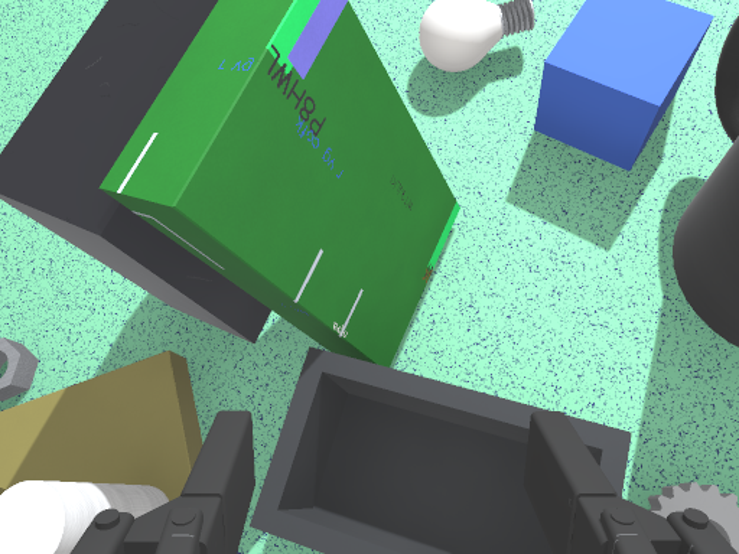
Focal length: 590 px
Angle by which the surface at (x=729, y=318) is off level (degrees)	90
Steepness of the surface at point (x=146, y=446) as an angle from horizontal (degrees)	0
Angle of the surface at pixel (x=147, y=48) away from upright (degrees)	90
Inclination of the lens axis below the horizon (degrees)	67
